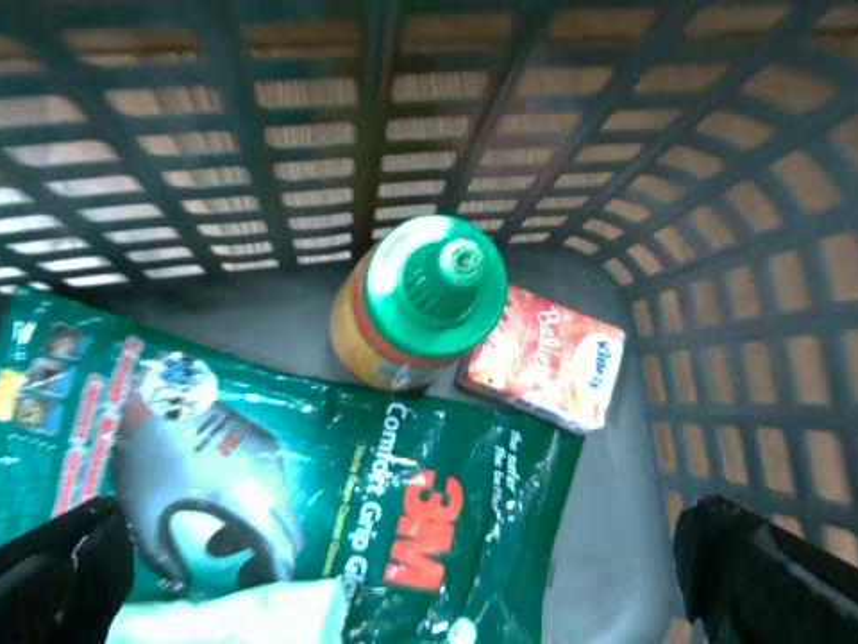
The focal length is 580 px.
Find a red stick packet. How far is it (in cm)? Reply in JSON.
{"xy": [544, 364], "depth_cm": 28.4}
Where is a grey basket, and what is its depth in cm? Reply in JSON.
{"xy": [706, 154], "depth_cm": 20.2}
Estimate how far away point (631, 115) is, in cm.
18.1
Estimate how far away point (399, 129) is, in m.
0.177
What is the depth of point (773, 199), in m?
0.199
